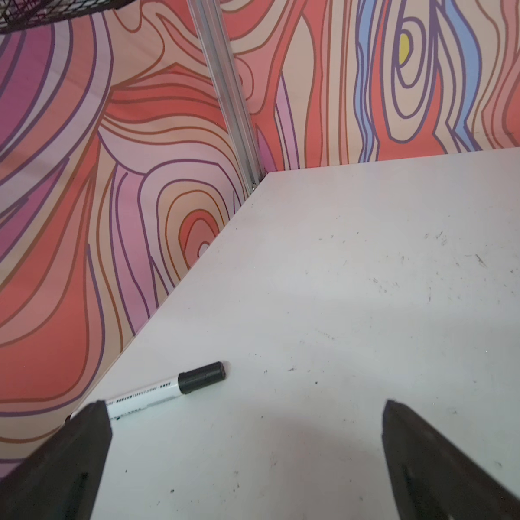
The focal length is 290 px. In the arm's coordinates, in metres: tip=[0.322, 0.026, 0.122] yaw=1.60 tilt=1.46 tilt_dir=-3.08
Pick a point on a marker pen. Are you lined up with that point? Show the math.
Marker pen: pixel (199, 378)
Spot straight below the gripper: below the picture
Gap right in the picture ≈ -0.069 m
Gap up in the picture ≈ 0.098 m
Picture right, in the arm's axes = (cos(yaw), sin(yaw)) = (cos(1.60), sin(1.60)) = (-0.029, 1.000)
Picture up, in the arm's axes = (-sin(yaw), cos(yaw)) = (-1.000, -0.029)
Move = gap right × picture right + gap up × picture up = -0.069 × (-0.029, 1.000) + 0.098 × (-1.000, -0.029) = (-0.096, -0.072) m
New position = tip + move = (0.322, 0.026) + (-0.096, -0.072) = (0.226, -0.046) m
Distance to move = √((-0.096)² + (-0.072)²) = 0.120 m
Lined up (within 0.02 m)? 0.120 ≥ 0.02, so no
